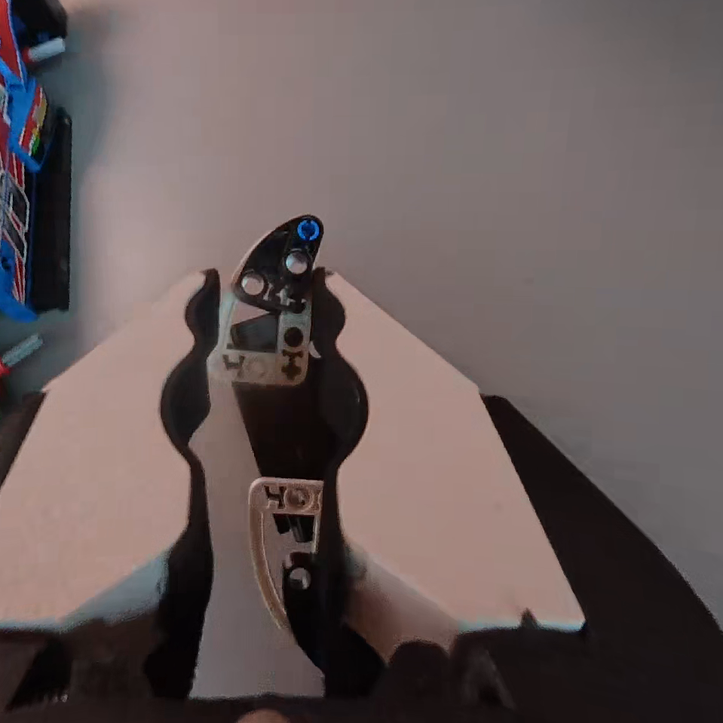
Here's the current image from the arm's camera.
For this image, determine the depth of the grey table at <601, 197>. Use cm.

About 19.0 centimetres.

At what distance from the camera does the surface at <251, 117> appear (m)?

About 0.225 metres.

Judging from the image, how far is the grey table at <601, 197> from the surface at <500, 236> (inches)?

About 1.2 inches.

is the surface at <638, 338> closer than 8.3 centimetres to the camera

Nope.

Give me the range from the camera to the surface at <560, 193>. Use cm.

About 19.3 centimetres.

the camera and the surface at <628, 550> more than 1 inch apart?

Yep.

